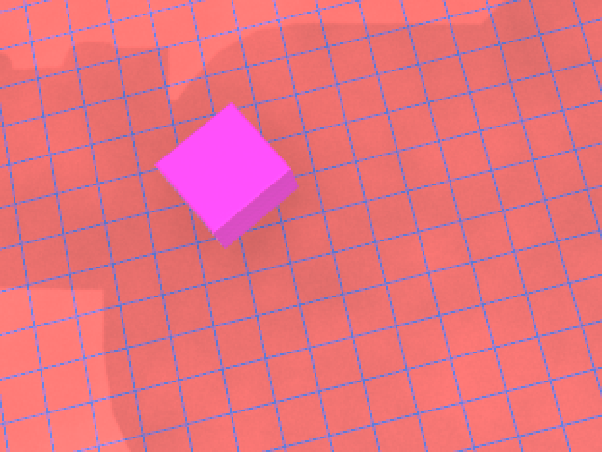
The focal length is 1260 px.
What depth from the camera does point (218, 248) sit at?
36.6cm

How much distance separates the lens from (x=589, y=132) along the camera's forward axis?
0.362 meters

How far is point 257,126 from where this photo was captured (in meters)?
0.375

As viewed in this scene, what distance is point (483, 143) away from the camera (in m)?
0.365

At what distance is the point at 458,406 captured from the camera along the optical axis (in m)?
0.346

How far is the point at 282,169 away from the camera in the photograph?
1.150 ft

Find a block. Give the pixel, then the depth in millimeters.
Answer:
[228, 174], 352 millimeters
